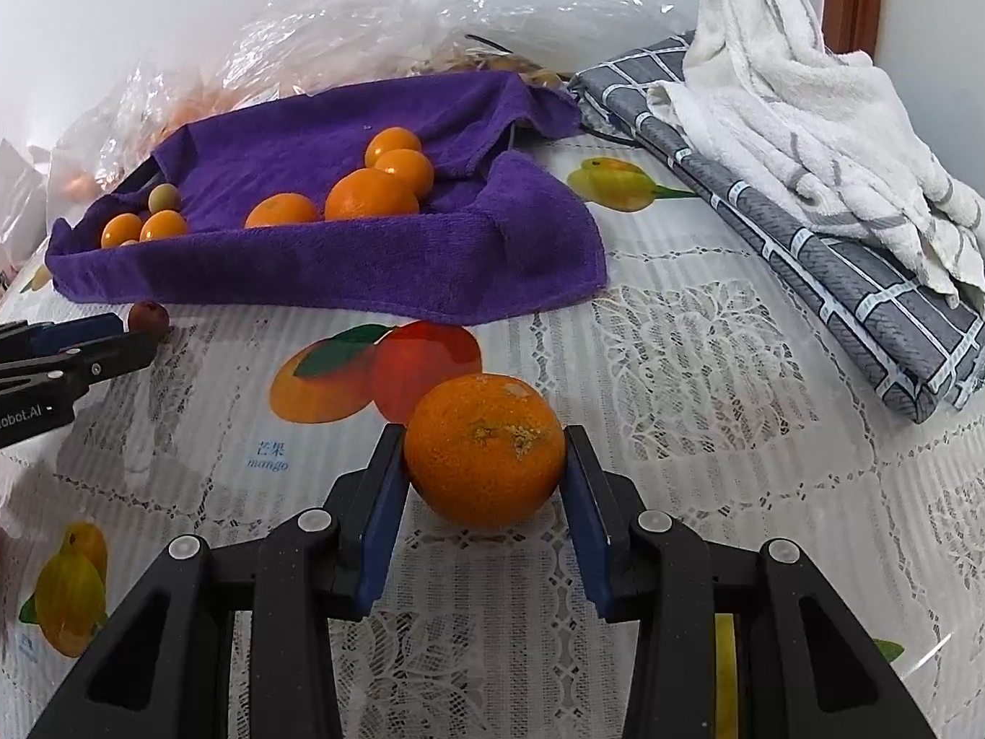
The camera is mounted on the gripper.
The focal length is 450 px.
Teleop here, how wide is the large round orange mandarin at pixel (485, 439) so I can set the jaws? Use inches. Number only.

1.5

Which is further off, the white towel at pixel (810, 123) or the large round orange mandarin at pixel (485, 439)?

white towel

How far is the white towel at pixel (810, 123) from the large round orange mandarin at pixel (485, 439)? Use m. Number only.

0.214

